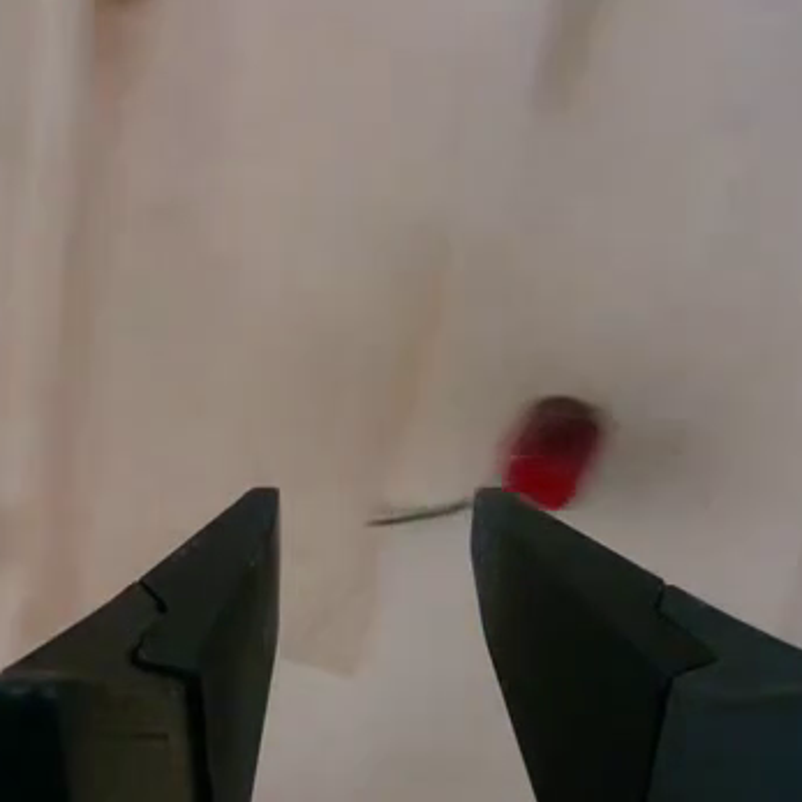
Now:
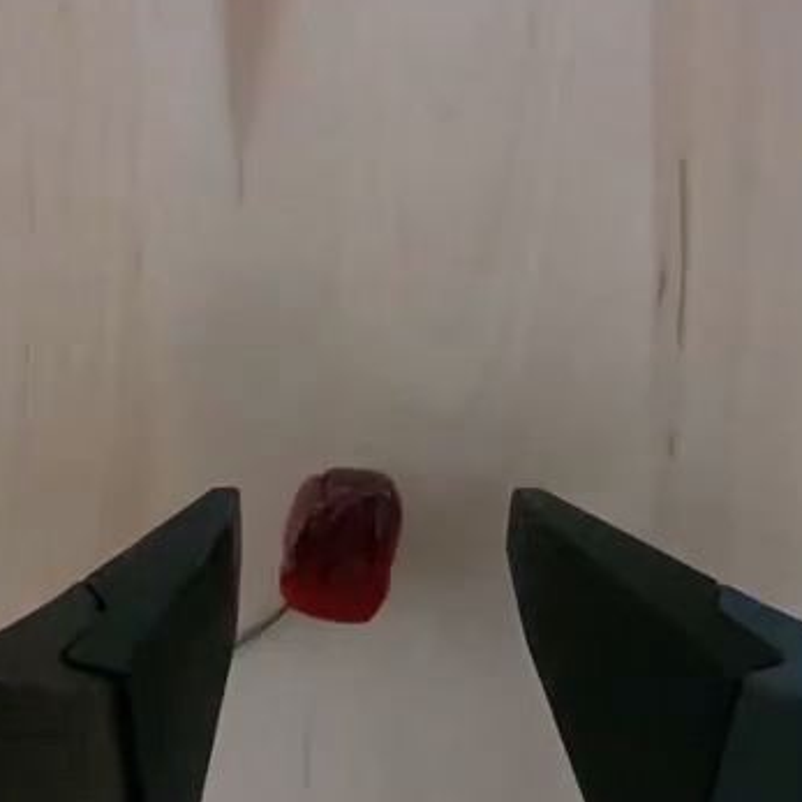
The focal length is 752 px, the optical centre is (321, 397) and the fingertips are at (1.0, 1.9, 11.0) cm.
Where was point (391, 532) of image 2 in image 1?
[588, 446]
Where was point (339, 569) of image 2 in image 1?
[540, 470]
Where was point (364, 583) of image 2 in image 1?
[557, 482]
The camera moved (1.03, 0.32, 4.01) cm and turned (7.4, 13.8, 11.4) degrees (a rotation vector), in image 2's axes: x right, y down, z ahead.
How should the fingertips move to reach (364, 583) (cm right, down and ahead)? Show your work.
Same point in image 1: (557, 482)
Lens distortion: small, but the point shifts too little to triangulate reliably
Estimated depth ≈ 11.7 cm
Right of the camera = (x - centre x) × depth / focal length = (364 - 321) × 11.7 / 752 = 0.7 cm
Down from the camera = (y - centre y) × depth / focal length = (583 - 397) × 11.7 / 752 = 2.9 cm
Offset = (right, down, depth) - fingertips = (0.7, 2.9, 11.7) - (1.0, 1.9, 11.0) = (-0.3, 1.0, 0.7) cm
Between the fingers? maybe
